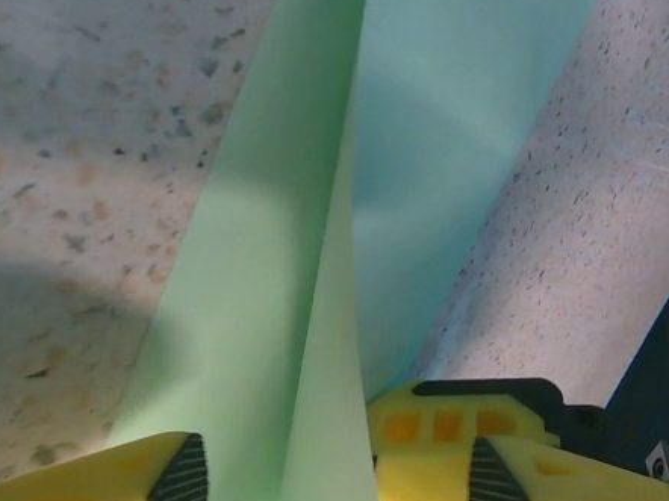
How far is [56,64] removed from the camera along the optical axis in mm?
65

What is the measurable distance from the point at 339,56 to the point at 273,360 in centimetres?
6.3

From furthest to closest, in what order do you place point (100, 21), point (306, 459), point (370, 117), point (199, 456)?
point (306, 459) > point (370, 117) > point (199, 456) > point (100, 21)

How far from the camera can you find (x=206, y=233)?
94 mm

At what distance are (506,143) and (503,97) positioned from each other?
1.6 centimetres

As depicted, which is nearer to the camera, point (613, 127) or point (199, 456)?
point (199, 456)

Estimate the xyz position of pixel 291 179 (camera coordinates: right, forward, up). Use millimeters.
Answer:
(-8, 102, 12)

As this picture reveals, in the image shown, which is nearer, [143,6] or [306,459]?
[143,6]

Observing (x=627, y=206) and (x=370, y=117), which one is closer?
(x=370, y=117)

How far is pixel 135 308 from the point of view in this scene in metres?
0.090

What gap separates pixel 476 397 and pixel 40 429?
10.5 centimetres

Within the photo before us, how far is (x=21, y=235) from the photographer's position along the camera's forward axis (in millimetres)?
71

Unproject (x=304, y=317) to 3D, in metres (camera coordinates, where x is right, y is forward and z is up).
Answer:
(-0.006, 0.125, -0.014)

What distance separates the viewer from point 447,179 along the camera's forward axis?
14.2 centimetres

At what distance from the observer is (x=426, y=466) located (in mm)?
144

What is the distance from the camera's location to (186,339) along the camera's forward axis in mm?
102

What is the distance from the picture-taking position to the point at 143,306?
0.298 ft

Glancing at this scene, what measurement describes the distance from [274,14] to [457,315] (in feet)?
0.414

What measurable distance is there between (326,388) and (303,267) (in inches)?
1.03

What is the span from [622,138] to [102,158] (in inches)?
8.33

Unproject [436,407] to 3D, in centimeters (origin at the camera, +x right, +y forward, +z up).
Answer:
(2.7, 15.4, -4.1)

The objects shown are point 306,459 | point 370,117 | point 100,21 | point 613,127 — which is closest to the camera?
point 100,21

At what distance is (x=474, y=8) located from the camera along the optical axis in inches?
4.66
